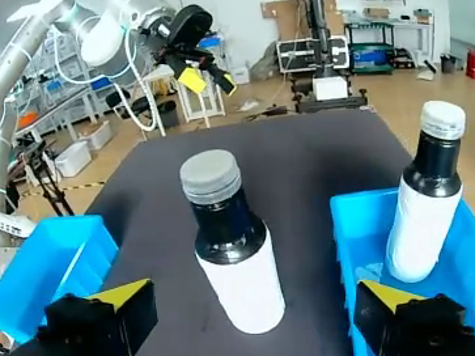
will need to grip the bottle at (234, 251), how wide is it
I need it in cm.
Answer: 6.0 cm
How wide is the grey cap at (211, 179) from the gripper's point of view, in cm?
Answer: 3.8 cm
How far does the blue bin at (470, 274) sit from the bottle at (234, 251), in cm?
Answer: 27.1 cm
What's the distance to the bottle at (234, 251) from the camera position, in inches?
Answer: 7.8 in
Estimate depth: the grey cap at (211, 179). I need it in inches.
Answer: 6.8 in
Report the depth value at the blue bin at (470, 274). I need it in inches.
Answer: 9.8 in
